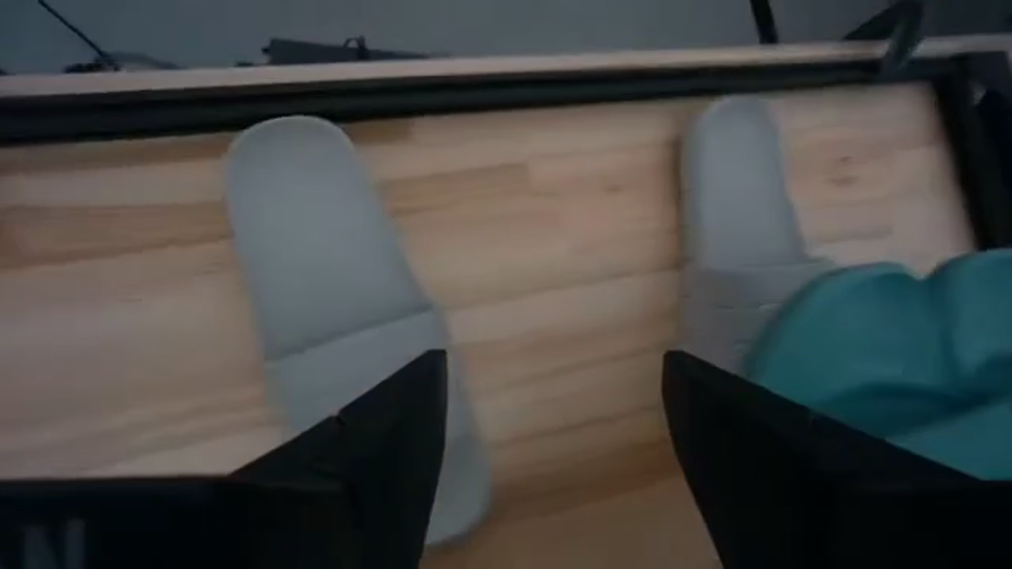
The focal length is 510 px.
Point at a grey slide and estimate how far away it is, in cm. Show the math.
Location: (342, 247)
Endpoints: (266, 361), (432, 304)
Apparent span = sqrt((432 - 266)^2 + (361 - 304)^2) = 176 px
Real span ≈ 9.7 cm
Distance from the camera = focal length * real span / apparent span = 510 * 9.7 / 176 = 28.1 cm
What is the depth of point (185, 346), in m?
0.293
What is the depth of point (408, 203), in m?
0.338
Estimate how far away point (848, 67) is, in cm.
44.1
